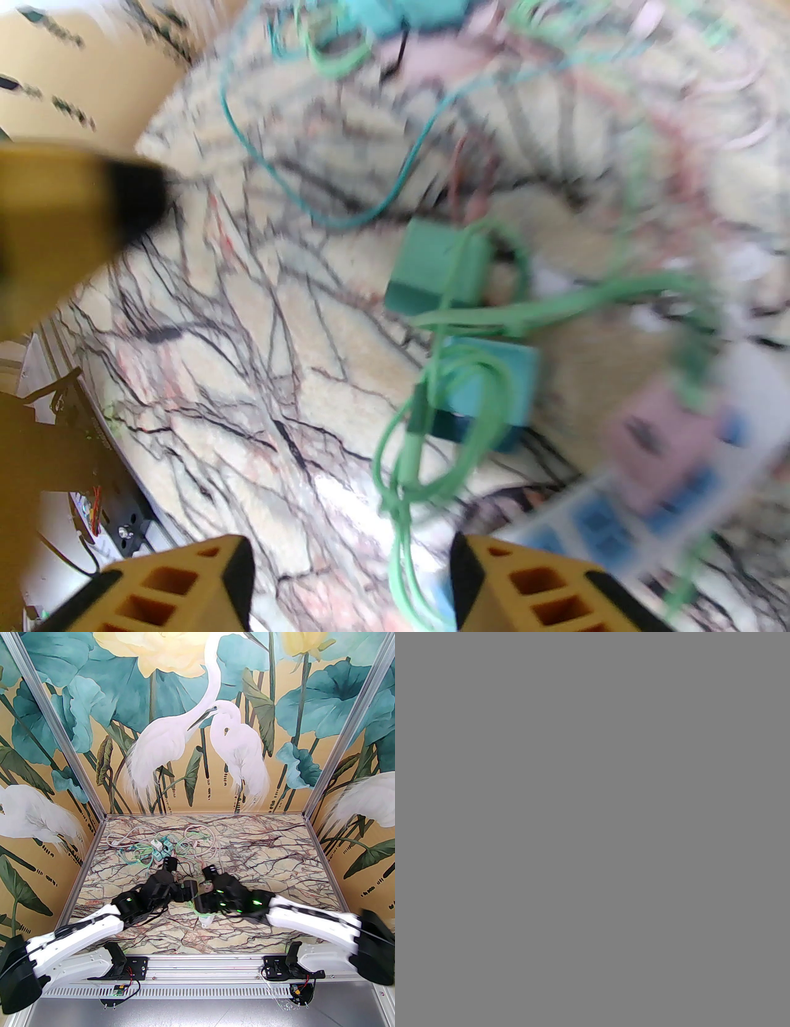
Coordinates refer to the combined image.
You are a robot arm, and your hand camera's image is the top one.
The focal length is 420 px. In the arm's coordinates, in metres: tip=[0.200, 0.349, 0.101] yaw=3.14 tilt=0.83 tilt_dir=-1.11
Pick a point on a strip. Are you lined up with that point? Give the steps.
Strip: pixel (622, 512)
Going straight down, the gripper lands at: (461, 471)
Gap right in the picture ≈ 0.074 m
Gap up in the picture ≈ -0.017 m
Picture right, in the arm's axes = (cos(yaw), sin(yaw)) = (cos(3.14), sin(3.14)) = (-1.000, 0.002)
Picture up, in the arm's axes = (-sin(yaw), cos(yaw)) = (-0.002, -1.000)
Move = gap right × picture right + gap up × picture up = 0.074 × (-1.000, 0.002) + (-0.017) × (-0.002, -1.000) = (-0.074, 0.017) m
New position = tip + move = (0.200, 0.349) + (-0.074, 0.017) = (0.126, 0.366) m
Distance to move = √((-0.074)² + 0.017²) = 0.076 m
Lined up (within 0.02 m)? 0.076 ≥ 0.02, so no
